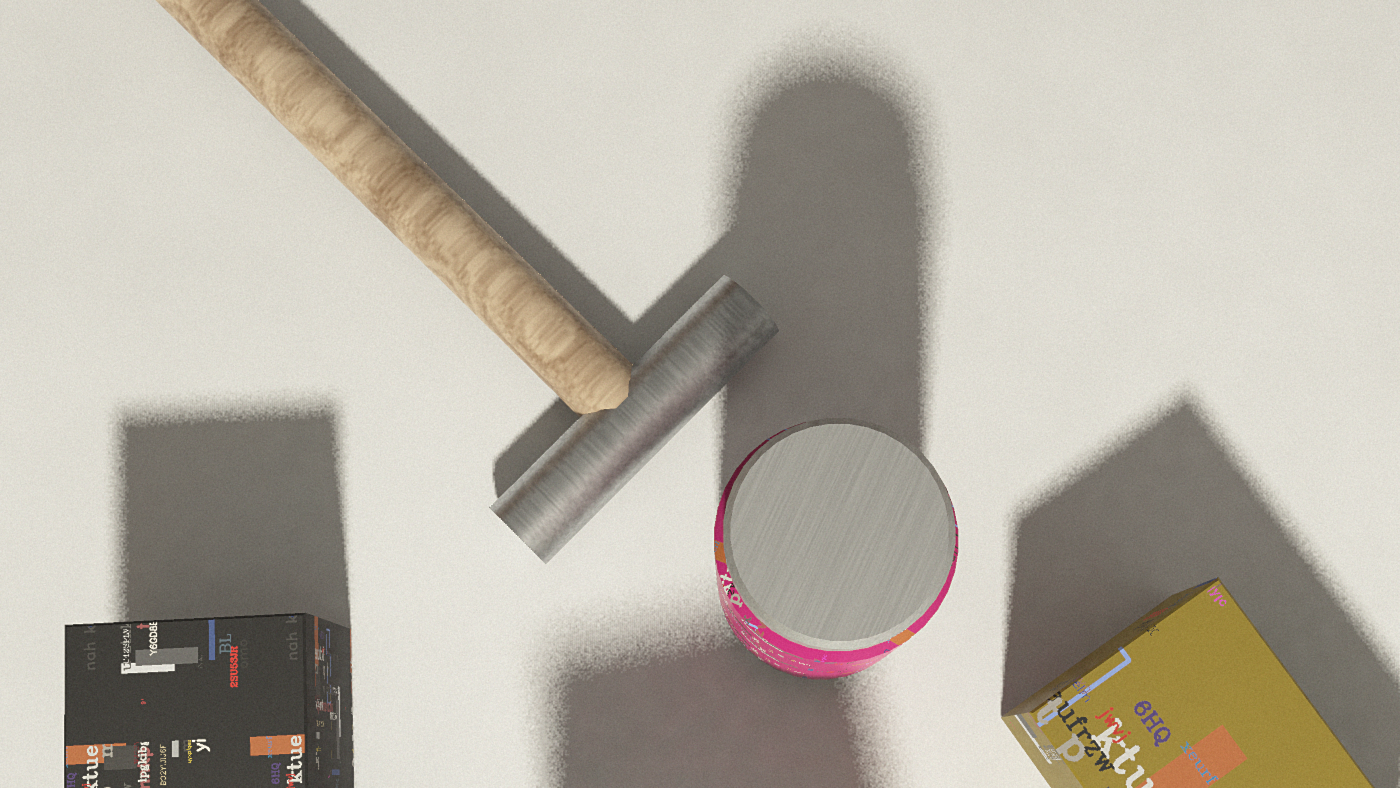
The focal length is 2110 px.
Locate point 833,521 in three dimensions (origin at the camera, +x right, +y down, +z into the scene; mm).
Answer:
(36, 34, 567)

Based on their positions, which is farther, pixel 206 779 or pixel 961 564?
pixel 961 564

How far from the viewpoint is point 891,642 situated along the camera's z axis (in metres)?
0.580

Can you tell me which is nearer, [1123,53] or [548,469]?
[548,469]

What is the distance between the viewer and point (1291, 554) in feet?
2.312

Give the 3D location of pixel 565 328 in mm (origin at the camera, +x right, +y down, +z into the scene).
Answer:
(-44, -22, 697)

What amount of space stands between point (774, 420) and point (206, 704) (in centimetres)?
21.1

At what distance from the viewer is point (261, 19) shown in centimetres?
71.9

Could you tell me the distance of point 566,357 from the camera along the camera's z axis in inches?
27.34

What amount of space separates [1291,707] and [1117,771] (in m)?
0.056

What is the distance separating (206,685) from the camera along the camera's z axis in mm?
626

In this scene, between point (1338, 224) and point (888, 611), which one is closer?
point (888, 611)

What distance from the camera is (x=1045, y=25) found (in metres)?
0.738

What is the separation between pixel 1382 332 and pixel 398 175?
33.7 centimetres

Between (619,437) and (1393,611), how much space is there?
264mm

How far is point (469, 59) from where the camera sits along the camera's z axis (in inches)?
29.11

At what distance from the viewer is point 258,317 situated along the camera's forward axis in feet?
2.377
